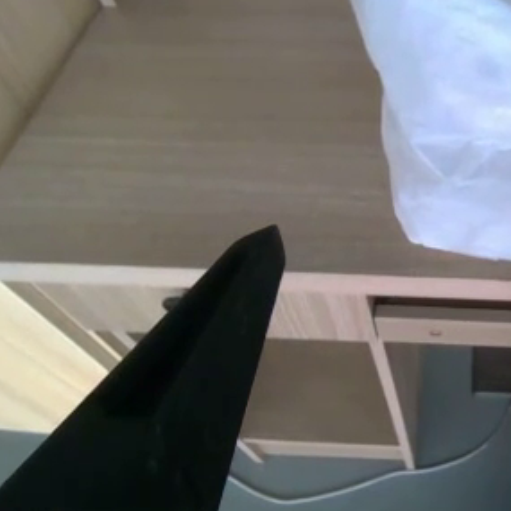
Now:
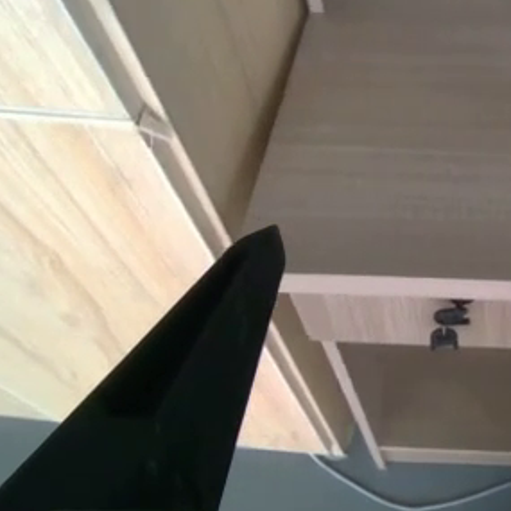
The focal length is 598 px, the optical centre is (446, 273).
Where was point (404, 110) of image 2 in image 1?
[165, 102]
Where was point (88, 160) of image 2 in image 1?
out of view
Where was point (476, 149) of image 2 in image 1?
[222, 140]
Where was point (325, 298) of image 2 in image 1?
[71, 287]
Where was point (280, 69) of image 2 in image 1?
[59, 62]
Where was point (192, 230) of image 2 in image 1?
out of view
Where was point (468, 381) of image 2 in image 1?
[343, 374]
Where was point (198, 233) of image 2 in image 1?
out of view
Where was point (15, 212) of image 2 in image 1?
out of view
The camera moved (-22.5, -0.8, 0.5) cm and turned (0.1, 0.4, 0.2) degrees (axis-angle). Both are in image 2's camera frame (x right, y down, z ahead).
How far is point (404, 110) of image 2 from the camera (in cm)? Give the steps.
Same point in image 1: (165, 102)
Lens distortion: small
Without the rotation = (165, 102) rotated by (-0.1, -0.4, -0.2) degrees = (159, 104)
Disparity in x = 159 - 404 = -245 px
Pixels from centre = 159 - 446 = -287 px
Depth = (focal length × move right - pixels from centre × move ahead) / disparity = (598 × (-22.5) - (-287) × 0.5) / (-245) = (-13455 - (-143.5)) / (-245) = -13311.5 / (-245) = 54.3 cm
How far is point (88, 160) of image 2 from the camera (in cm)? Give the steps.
Same point in image 1: out of view, so can't triangulate
Estimated depth ≈ 41.3 cm
